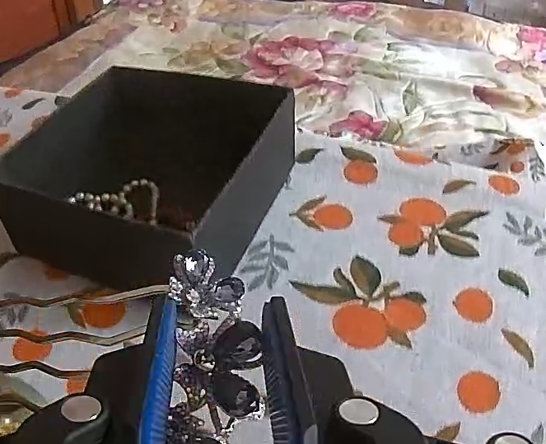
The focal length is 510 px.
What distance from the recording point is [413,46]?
1138 mm

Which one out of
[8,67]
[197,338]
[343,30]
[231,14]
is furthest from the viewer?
[231,14]

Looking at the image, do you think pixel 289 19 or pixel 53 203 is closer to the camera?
pixel 53 203

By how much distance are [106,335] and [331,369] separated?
159 millimetres

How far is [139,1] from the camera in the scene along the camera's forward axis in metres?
1.31

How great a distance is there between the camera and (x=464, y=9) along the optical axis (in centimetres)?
162.4

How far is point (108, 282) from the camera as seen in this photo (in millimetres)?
243

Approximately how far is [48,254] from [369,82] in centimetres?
86.5

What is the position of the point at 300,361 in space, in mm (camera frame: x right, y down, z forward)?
(6, 28, 98)

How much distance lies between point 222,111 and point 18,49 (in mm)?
1112

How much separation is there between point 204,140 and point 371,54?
36.11 inches

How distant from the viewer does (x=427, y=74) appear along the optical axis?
103.4 centimetres

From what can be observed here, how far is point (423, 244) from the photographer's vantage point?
0.27m

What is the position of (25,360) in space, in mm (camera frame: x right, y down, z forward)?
(-116, 68, 215)

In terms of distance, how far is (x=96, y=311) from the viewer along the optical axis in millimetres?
237

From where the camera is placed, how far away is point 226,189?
21.5cm

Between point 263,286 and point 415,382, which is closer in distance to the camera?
point 415,382

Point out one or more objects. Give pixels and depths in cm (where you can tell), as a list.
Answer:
- orange-print cloth [468, 292]: 24.1 cm
- jewelled flower hair comb [214, 357]: 11.7 cm
- beaded chain [123, 197]
- floral bed [385, 61]: 109.1 cm
- open black box [156, 168]: 31.5 cm
